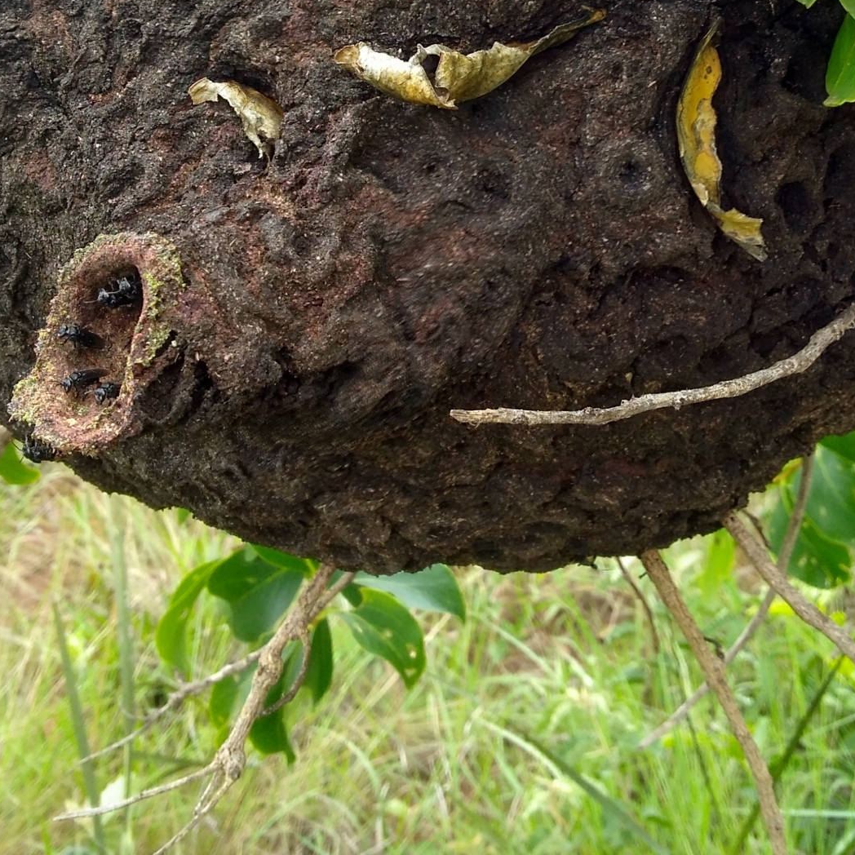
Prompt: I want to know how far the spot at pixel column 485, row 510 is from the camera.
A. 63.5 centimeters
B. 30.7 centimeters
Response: B

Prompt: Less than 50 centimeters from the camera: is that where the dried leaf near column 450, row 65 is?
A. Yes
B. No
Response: A

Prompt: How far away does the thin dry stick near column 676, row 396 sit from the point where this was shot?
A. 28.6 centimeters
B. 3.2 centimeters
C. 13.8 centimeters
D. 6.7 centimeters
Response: A

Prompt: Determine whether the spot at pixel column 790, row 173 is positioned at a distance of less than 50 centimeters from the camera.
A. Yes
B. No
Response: A

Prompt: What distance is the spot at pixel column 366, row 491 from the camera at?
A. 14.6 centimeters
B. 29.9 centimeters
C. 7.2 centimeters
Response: B

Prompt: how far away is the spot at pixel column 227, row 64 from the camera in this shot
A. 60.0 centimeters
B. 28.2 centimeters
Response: B

